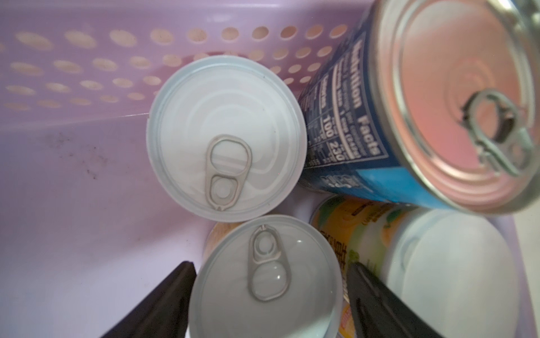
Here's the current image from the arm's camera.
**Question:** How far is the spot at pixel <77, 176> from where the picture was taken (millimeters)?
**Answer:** Looks like 126mm.

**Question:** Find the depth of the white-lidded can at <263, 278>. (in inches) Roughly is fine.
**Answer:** Around 4in.

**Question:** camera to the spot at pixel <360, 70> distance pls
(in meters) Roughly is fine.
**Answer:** Close to 0.06m.

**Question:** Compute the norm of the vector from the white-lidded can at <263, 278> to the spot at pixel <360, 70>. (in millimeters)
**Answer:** Roughly 90mm in a straight line.

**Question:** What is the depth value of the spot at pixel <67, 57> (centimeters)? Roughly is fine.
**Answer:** The spot at pixel <67, 57> sits about 8cm away.

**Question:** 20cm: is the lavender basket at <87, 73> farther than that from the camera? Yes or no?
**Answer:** no

